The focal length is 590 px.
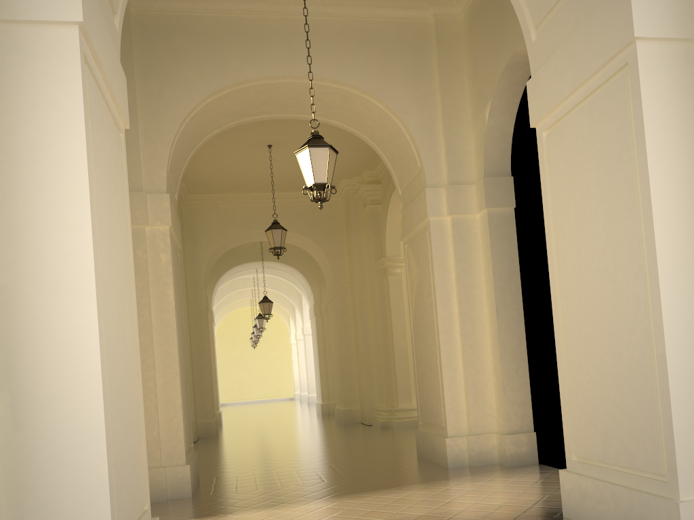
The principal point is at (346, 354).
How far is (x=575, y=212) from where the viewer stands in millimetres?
4924

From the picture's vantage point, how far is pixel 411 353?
50.3ft

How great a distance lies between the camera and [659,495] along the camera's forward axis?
13.6 ft

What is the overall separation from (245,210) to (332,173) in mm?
10385

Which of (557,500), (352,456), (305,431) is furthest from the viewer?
(305,431)

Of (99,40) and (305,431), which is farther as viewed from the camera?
(305,431)

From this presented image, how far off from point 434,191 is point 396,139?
3.85 ft

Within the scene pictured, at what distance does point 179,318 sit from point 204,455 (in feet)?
14.9

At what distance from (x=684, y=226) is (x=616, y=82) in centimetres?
118

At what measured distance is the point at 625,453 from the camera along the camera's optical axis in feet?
14.8

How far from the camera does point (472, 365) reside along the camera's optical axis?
841cm

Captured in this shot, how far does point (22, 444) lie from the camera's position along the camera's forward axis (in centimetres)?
327

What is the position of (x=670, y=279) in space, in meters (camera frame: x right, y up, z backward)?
(2.20, 0.51, -4.04)

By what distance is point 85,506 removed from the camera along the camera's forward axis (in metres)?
3.31

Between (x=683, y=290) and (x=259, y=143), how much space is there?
35.0ft

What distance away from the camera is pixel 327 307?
69.7ft

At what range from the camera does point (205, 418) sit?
16070 millimetres

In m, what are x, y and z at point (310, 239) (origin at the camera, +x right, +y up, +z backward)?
(-1.05, 3.26, -16.79)

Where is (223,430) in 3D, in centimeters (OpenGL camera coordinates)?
(-373, -230, -1788)

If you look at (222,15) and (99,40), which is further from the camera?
(222,15)

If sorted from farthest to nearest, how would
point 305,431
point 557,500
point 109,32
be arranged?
point 305,431
point 557,500
point 109,32

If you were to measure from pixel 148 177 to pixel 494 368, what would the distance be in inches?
211

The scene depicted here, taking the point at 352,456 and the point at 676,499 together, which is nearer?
the point at 676,499
